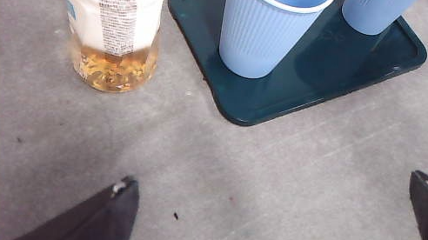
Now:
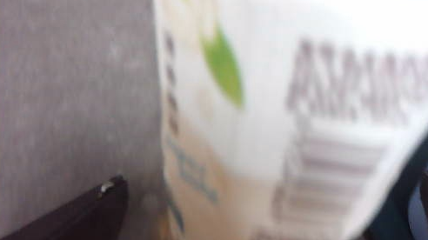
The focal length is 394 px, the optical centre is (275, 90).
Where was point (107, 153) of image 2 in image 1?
[27, 7]
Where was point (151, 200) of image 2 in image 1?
[60, 34]
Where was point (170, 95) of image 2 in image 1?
out of view
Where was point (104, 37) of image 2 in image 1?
out of view
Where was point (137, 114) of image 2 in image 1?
out of view
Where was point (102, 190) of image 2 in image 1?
on the gripper
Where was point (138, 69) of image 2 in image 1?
out of view
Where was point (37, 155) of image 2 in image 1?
out of view
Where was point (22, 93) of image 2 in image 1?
out of view
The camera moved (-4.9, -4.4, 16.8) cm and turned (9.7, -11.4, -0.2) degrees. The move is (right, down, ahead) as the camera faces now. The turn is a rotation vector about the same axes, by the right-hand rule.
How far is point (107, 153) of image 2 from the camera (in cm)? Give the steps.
In image 1: (27, 7)
Lens distortion: small
Corrected for the turn = (27, 7) rotated by (-9.7, 11.4, 0.2) degrees = (129, 79)
Shift in y = 79 − 153 = -74 px
Pixels from centre = 79 − 90 = -11 px
Depth = (focal length × move down − pixels from centre × move ahead) ÷ shift = (394 × (-4.4) − (-11) × 16.8) ÷ (-74) = (-1733.6 − (-184.8)) ÷ (-74) = -1548.8 ÷ (-74) = 20.9 cm
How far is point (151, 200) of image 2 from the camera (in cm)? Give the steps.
In image 1: (60, 34)
Lens distortion: small
Corrected for the turn = (60, 34) rotated by (-9.7, 11.4, 0.2) degrees = (154, 103)
Shift in y = 103 − 200 = -97 px
Pixels from centre = 103 − 90 = 13 px
Depth = (focal length × move down − pixels from centre × move ahead) ÷ shift = (394 × (-4.4) − 13 × 16.8) ÷ (-97) = (-1733.6 − 218.4) ÷ (-97) = -1952 ÷ (-97) = 20.1 cm
